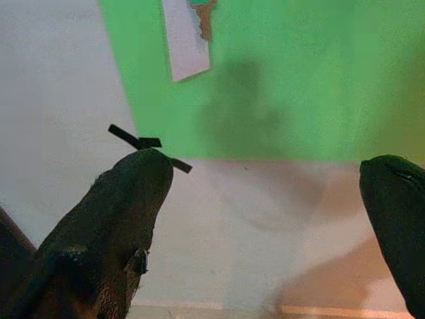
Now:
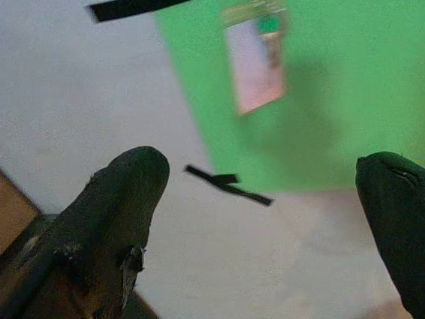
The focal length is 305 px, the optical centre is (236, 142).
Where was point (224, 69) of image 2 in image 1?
[155, 33]
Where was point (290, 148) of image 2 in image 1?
[213, 118]
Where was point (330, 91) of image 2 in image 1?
[253, 69]
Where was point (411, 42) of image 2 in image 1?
[323, 34]
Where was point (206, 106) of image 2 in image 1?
[134, 68]
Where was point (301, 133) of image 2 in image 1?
[224, 105]
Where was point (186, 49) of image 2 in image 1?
[118, 7]
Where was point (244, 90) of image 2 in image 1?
[173, 57]
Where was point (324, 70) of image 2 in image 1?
[249, 48]
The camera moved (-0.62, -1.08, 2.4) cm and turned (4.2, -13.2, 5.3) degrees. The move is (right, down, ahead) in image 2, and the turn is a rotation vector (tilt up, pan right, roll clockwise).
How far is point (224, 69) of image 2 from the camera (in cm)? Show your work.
Match in image 1: (155, 33)
Lens distortion: small
Corrected for the turn = (155, 33) rotated by (-4.2, 13.2, -5.3) degrees = (220, 65)
Shift in x = 220 - 224 = -4 px, too small to triangulate
Depth by eye ≈ 32.5 cm
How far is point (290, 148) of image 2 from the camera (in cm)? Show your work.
Match in image 1: (213, 118)
Lens distortion: small
Corrected for the turn = (213, 118) rotated by (-4.2, 13.2, -5.3) degrees = (282, 139)
Shift in y = 139 - 148 = -9 px, too small to triangulate
Depth by eye ≈ 37.3 cm
